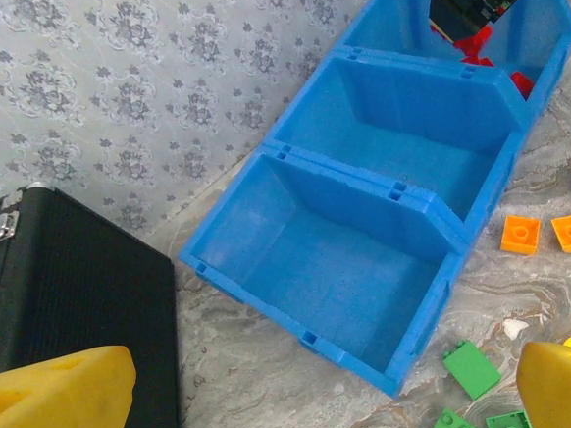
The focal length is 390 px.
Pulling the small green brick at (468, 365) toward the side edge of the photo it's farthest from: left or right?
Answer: left
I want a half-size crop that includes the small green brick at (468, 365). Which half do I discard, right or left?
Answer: left
